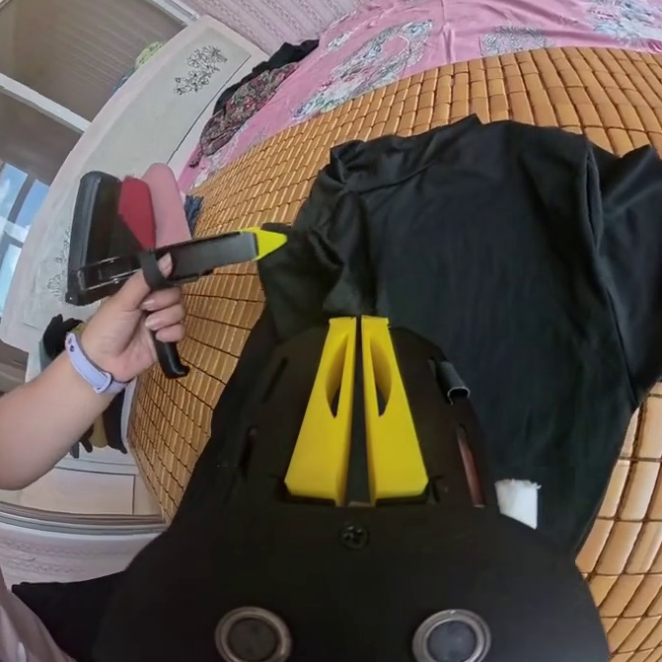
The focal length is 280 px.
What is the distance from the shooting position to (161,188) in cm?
56.0

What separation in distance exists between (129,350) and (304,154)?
0.420 m

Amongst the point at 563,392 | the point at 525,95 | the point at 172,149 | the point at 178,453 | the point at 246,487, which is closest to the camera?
the point at 246,487

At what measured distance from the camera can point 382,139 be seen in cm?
29.1

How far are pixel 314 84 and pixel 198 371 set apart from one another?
2.402 ft

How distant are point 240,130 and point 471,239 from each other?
0.940m

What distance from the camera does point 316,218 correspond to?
12.93 inches

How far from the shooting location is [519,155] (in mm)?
176

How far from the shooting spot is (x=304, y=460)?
6.5cm

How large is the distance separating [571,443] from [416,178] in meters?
0.273

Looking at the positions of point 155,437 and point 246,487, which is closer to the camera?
point 246,487

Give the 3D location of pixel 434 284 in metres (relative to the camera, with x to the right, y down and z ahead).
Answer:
(0.087, -0.039, 0.221)

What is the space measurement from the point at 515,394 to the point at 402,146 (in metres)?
0.285

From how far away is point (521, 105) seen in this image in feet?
0.645

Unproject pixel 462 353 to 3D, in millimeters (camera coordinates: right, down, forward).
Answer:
(98, 18, 193)

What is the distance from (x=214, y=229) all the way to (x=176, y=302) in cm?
45.2

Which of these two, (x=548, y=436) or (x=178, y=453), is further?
(x=178, y=453)

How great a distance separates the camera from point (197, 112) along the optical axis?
1017 mm

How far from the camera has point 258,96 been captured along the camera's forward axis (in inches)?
28.83

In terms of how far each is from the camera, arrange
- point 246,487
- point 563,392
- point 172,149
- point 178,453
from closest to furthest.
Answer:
point 246,487
point 563,392
point 178,453
point 172,149

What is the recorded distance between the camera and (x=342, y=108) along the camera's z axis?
1.372 ft

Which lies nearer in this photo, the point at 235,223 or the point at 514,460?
the point at 514,460

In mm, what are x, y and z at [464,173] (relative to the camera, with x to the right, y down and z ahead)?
(123, -148, 215)
